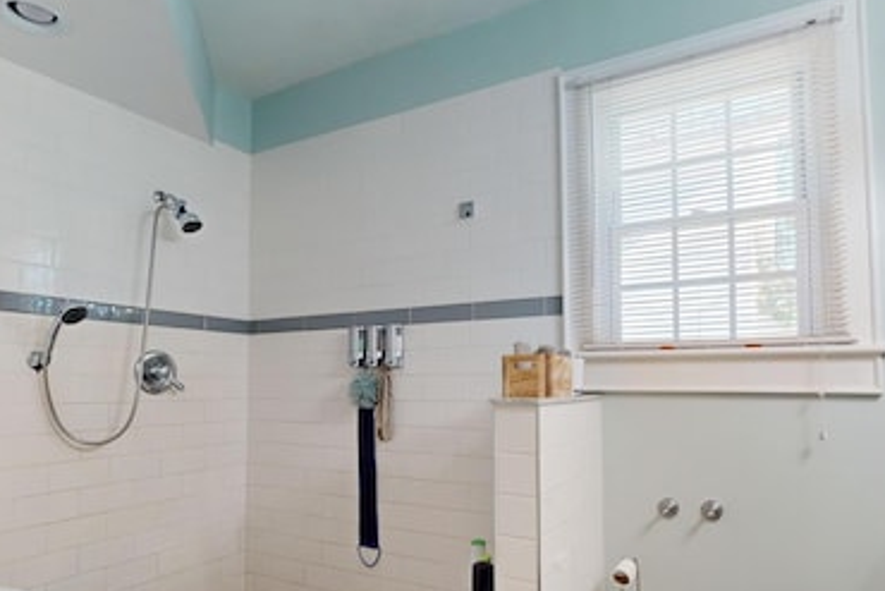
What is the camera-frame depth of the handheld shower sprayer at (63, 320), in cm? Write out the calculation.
Edges: (83, 304), (30, 369)
Real size parallel to the image plane: about 30.1 cm
Apparent size = sqrt((83 - 30)^2 + (369 - 304)^2) = 84 px
Focal length: about 560 px
Distance from the camera = focal length * real size / apparent size = 560 * 30.1 / 84 = 200.7 cm
